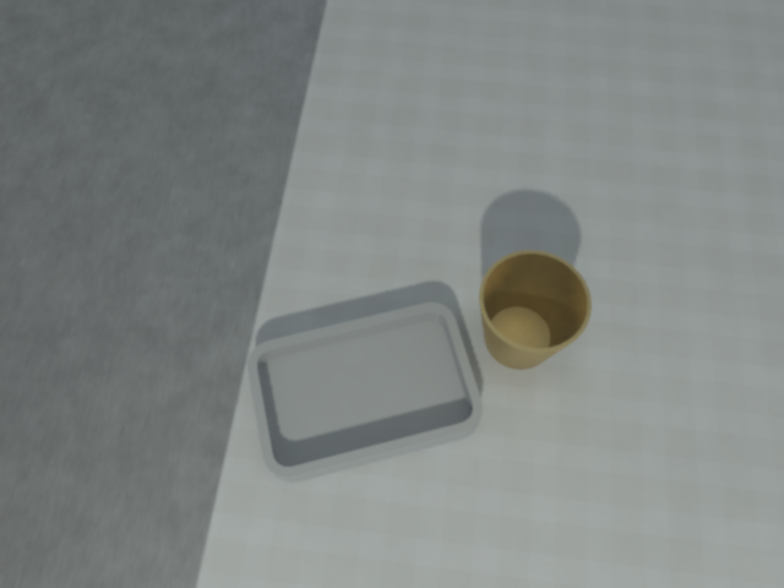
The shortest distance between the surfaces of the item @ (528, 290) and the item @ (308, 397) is 0.7 inches.
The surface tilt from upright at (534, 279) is 9°.
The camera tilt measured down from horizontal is 66°.
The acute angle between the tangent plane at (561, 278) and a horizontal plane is 80°.
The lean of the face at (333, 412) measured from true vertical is 90°.
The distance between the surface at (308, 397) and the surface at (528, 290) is 7.9 inches.
